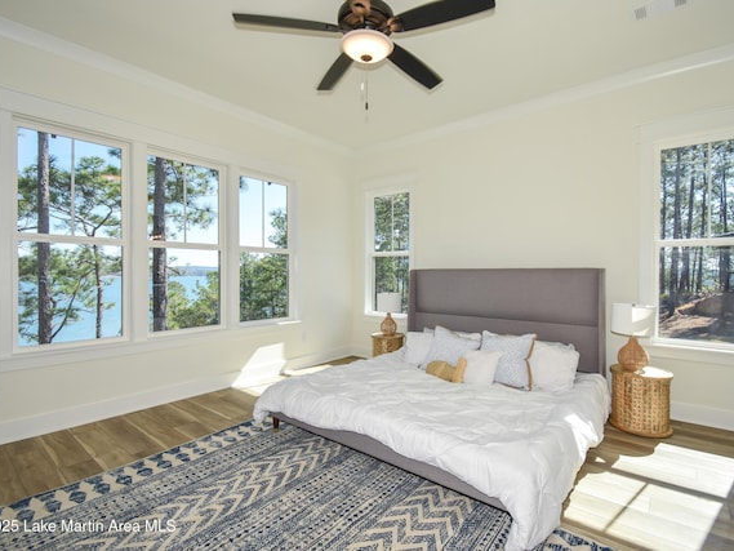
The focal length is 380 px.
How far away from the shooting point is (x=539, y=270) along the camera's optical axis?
11.9 ft

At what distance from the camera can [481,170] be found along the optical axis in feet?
14.2

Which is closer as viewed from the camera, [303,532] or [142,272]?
[303,532]

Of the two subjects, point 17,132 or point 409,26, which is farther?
point 17,132

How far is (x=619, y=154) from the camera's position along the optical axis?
3.42 metres

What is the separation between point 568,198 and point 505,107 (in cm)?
123

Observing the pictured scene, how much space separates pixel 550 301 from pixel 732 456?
1645mm

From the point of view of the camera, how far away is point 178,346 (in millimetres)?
3912

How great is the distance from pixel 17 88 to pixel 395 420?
3742 millimetres

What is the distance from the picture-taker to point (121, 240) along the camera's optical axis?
358 cm

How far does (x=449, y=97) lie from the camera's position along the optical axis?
12.6 feet

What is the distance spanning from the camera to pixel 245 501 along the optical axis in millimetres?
2196

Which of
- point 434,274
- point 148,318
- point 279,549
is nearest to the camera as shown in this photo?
point 279,549

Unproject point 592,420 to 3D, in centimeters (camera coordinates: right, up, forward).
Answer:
(150, -96, 242)

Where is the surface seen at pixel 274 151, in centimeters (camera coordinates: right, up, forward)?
(-115, 155, 475)

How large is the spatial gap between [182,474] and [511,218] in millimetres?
3754

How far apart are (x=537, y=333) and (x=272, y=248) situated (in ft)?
10.6

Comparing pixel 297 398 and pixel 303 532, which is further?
pixel 297 398

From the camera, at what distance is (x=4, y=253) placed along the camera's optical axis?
2.98 m

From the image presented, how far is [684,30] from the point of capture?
2.71m

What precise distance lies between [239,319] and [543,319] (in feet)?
10.9

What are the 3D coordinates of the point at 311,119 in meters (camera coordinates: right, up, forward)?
(-0.66, 1.88, 4.56)

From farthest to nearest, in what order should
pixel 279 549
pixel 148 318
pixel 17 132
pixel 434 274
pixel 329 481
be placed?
pixel 434 274 → pixel 148 318 → pixel 17 132 → pixel 329 481 → pixel 279 549
